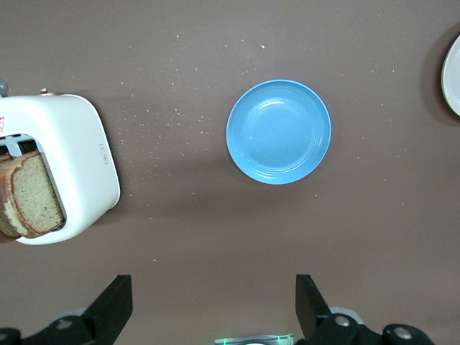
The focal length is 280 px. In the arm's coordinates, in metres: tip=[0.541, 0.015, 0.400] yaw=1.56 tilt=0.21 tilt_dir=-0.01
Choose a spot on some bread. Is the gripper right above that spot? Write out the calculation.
Bread: at (31, 212)
Going straight down, the gripper lands at: (226, 147)
Error right in the image ≈ -0.251 m
Error up in the image ≈ -0.037 m
Image right, in the arm's axes = (cos(yaw), sin(yaw)) = (cos(1.56), sin(1.56)) = (0.011, 1.000)
Image up, in the arm's axes = (-sin(yaw), cos(yaw)) = (-1.000, 0.011)
Move = error right · image right + error up · image up = -0.251 · (0.011, 1.000) + (-0.037) · (-1.000, 0.011) = (0.034, -0.251) m
Target = tip + move = (0.541, 0.015) + (0.034, -0.251) = (0.575, -0.236) m
Length of the move = √(0.034² + (-0.251)²) = 0.253 m
Lined up (within 0.02 m)? 0.253 ≥ 0.02, so no
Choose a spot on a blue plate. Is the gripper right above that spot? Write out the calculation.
Blue plate: at (278, 125)
Going straight down, the gripper lands at: (226, 147)
Error right in the image ≈ 0.102 m
Error up in the image ≈ 0.042 m
Image right, in the arm's axes = (cos(yaw), sin(yaw)) = (cos(1.56), sin(1.56)) = (0.011, 1.000)
Image up, in the arm's axes = (-sin(yaw), cos(yaw)) = (-1.000, 0.011)
Move = error right · image right + error up · image up = 0.102 · (0.011, 1.000) + 0.042 · (-1.000, 0.011) = (-0.041, 0.102) m
Target = tip + move = (0.541, 0.015) + (-0.041, 0.102) = (0.500, 0.117) m
Length of the move = √((-0.041)² + 0.102²) = 0.110 m
Lined up (within 0.02 m)? 0.110 ≥ 0.02, so no
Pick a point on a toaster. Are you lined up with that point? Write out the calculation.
Toaster: at (60, 126)
Going straight down, the gripper lands at: (226, 147)
Error right in the image ≈ -0.236 m
Error up in the image ≈ 0.065 m
Image right, in the arm's axes = (cos(yaw), sin(yaw)) = (cos(1.56), sin(1.56)) = (0.011, 1.000)
Image up, in the arm's axes = (-sin(yaw), cos(yaw)) = (-1.000, 0.011)
Move = error right · image right + error up · image up = -0.236 · (0.011, 1.000) + 0.065 · (-1.000, 0.011) = (-0.068, -0.235) m
Target = tip + move = (0.541, 0.015) + (-0.068, -0.235) = (0.473, -0.220) m
Length of the move = √((-0.068)² + (-0.235)²) = 0.245 m
Lined up (within 0.02 m)? 0.245 ≥ 0.02, so no
